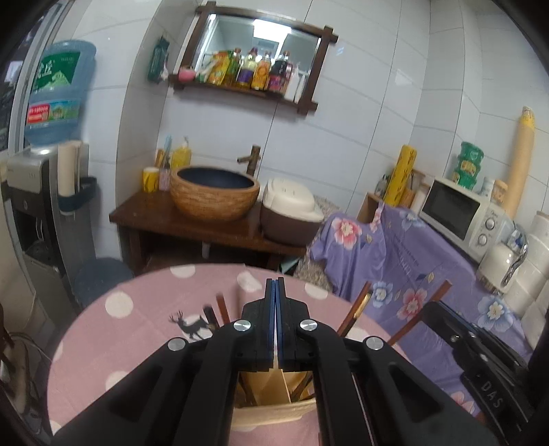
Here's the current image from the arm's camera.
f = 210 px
Q: how far past the purple floral cloth at (x=412, y=254) is the spot at (x=331, y=138), depth-wise
A: 25.9 cm
Q: Tell me how far it is between the rice cooker at (x=290, y=213) and the wooden washstand at (x=192, y=220).
A: 36.5 cm
Q: Please report the distance between the lens and the rice cooker at (x=290, y=213).
A: 68.9 cm
Q: Tell me if the woven basin at (x=214, y=192) is nearer to the camera than 30 cm. Return a boolean.
A: false
